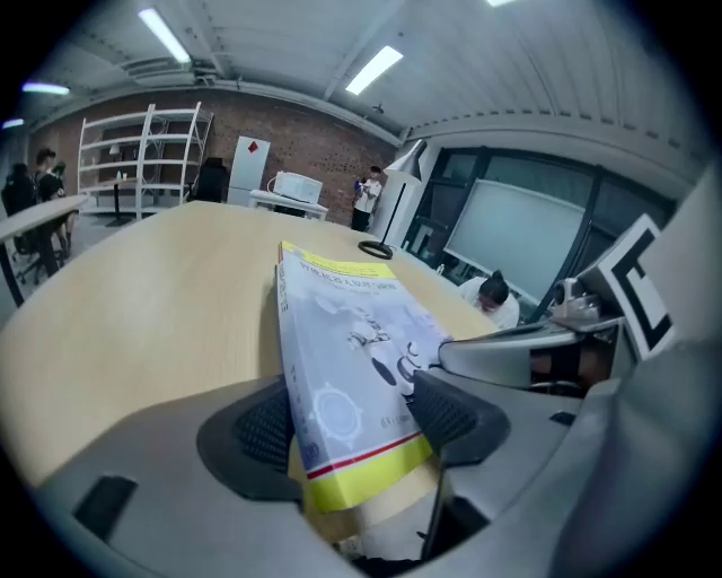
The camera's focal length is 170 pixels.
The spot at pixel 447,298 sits 0.5 m from the camera.
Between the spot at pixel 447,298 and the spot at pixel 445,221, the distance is 2.7 m.
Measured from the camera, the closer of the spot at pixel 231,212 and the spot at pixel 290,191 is the spot at pixel 231,212.
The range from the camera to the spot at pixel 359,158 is 3.1 m.
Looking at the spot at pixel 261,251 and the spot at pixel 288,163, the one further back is the spot at pixel 288,163.
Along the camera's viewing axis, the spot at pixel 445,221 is 2.6 m out.
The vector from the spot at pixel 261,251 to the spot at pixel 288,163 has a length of 3.5 m.
